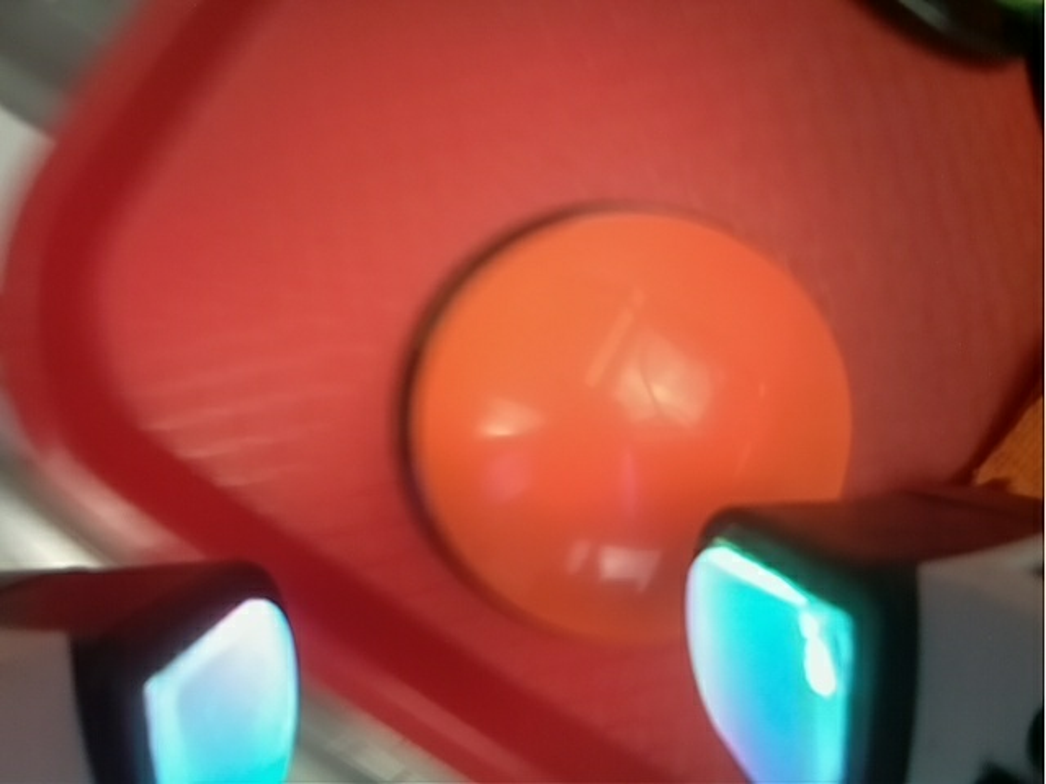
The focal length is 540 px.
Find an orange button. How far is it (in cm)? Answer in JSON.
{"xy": [626, 376], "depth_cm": 8.3}
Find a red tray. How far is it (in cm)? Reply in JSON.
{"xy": [270, 178], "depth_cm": 11.7}
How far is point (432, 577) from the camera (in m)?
0.12
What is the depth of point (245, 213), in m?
0.12
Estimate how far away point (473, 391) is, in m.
0.08
